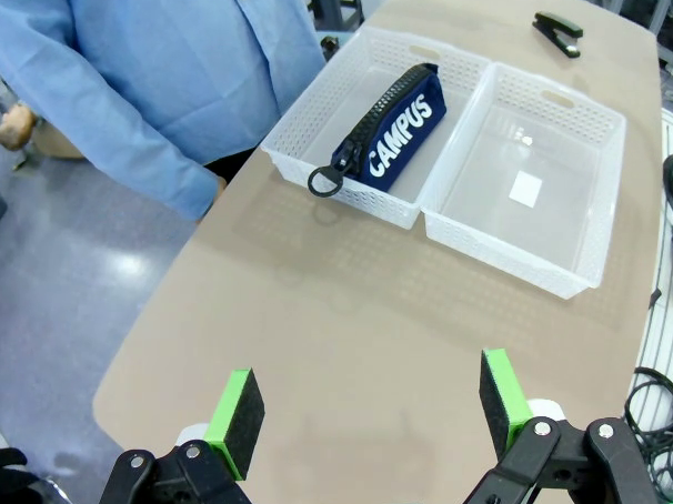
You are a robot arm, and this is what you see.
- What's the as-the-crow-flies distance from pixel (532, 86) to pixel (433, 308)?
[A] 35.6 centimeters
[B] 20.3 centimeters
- A
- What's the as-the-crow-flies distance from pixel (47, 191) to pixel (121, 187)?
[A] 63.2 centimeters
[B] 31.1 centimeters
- A
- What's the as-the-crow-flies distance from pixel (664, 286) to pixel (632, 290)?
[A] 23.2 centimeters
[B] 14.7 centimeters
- A
